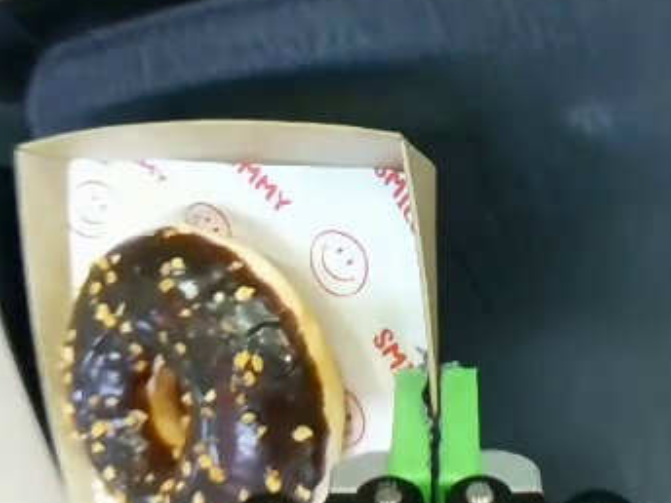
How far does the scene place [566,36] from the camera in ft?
0.61

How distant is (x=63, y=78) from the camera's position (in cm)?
21.9

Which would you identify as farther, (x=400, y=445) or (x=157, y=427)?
(x=157, y=427)

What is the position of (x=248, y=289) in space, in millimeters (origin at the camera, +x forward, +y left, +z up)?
(167, 21, -9)

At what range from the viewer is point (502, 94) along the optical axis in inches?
7.62

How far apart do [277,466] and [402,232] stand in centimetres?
6.5

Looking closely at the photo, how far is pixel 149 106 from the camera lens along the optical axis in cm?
21.5

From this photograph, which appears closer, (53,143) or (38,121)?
(53,143)

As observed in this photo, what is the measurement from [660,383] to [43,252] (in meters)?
0.20

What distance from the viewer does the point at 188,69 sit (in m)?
0.21

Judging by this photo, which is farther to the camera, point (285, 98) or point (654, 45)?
point (285, 98)

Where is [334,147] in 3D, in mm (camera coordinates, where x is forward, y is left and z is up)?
(170, 0, 25)

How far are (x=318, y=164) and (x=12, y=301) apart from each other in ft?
0.41

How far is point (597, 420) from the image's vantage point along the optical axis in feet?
0.71

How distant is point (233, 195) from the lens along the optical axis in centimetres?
18.1

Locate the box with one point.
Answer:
(418, 168)

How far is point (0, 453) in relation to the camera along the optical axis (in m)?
0.28
